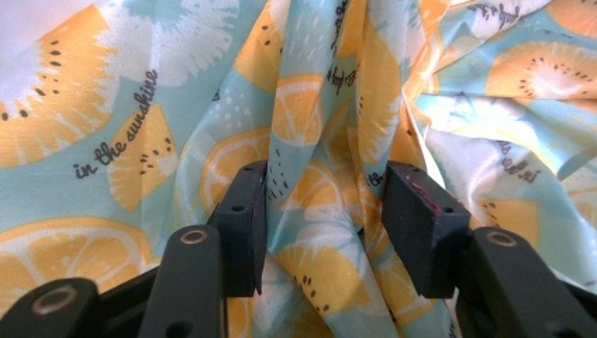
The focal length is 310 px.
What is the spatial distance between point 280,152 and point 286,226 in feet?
0.076

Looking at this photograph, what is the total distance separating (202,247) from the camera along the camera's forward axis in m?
0.063

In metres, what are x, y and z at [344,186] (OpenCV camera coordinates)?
(0.015, 0.006, 0.098)

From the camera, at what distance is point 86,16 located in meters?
0.075

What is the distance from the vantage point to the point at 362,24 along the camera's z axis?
81 mm

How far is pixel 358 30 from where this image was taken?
8.2cm

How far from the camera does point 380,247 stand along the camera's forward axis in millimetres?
97

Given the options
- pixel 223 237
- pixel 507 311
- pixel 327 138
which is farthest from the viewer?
pixel 327 138

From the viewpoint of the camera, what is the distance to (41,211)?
7.8cm

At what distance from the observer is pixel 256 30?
0.096 meters

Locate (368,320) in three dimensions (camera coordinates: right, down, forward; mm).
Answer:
(20, 43, 86)

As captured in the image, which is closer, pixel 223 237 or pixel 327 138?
pixel 223 237

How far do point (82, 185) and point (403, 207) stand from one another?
8.8 cm

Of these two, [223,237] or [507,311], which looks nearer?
[507,311]

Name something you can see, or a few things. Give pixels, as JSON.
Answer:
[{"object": "cloth", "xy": [142, 141]}]

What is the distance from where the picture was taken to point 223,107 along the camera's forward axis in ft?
0.327

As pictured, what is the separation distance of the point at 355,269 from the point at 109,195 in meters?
0.073
